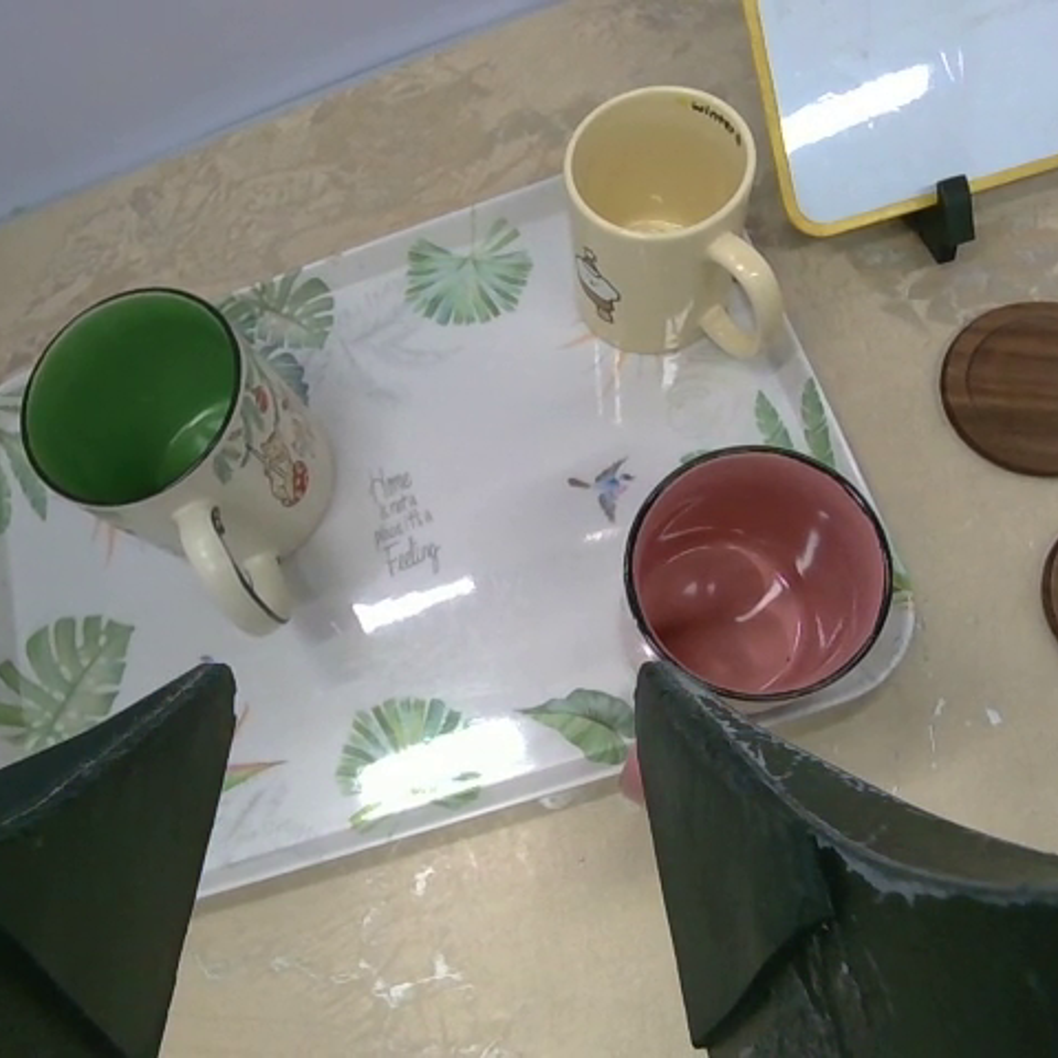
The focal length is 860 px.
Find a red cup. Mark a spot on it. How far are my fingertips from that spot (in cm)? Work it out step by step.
Where the fingertips would meet: pixel (432, 681), depth ≈ 14.8 cm
Red cup: pixel (759, 569), depth ≈ 38.5 cm
Ahead = object depth − fingertip depth = 38.5 − 14.8 = 23.7 cm
Right of the fingertips ≈ 13.3 cm
Down from the fingertips ≈ -1.0 cm
Total distance = √(ahead² + right² + down²) = √(23.7² + 13.3² + (-1.0)²) = 27.2 cm
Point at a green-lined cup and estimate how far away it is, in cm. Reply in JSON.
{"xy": [139, 408], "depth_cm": 42.2}
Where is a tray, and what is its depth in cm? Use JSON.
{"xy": [492, 419], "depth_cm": 44.4}
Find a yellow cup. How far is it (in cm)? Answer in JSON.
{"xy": [660, 190], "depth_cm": 41.7}
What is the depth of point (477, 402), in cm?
44.9
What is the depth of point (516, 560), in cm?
42.0
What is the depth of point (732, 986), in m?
0.09
